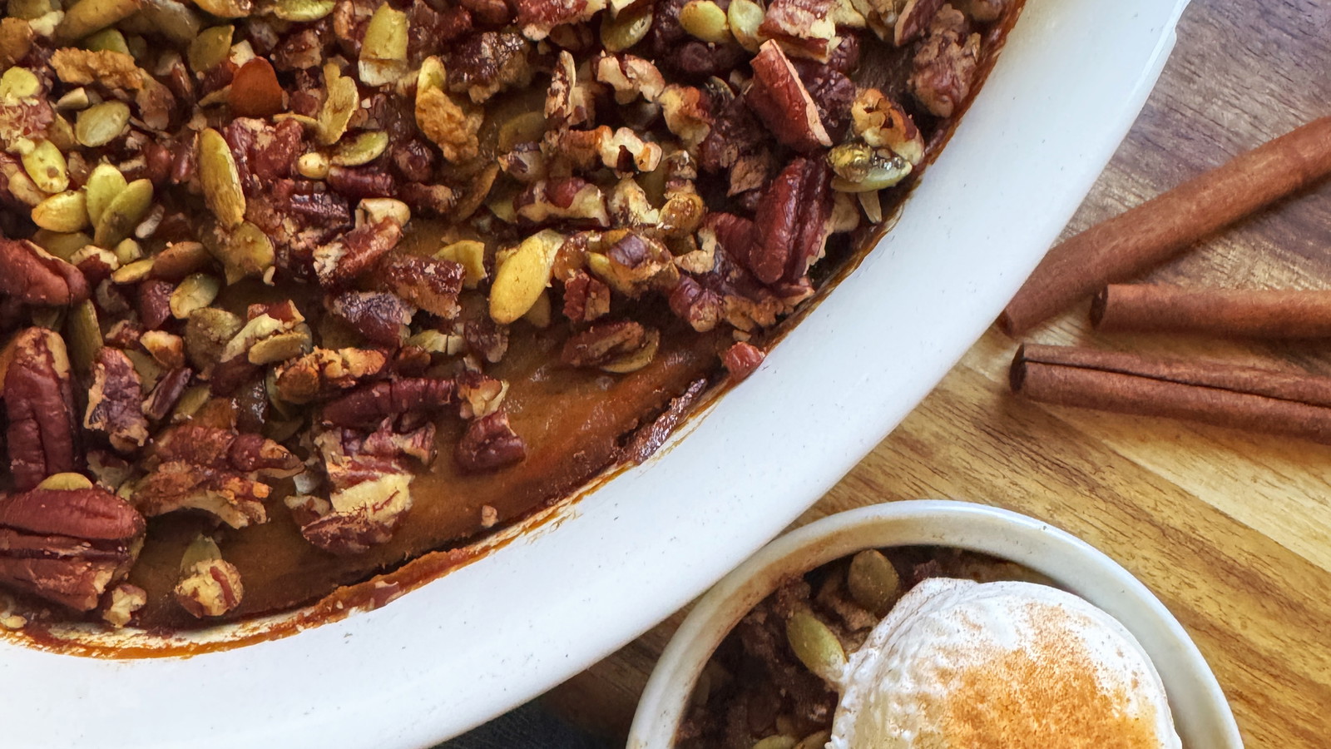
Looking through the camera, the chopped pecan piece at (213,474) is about 19.2 cm away.
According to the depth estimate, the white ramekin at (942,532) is 20.4 cm from the camera.
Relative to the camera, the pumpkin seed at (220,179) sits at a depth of 19.1 cm.
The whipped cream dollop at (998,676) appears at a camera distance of 18.5 cm.
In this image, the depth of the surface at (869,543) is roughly 20.7 cm.
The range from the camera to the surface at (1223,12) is 22.2 cm.
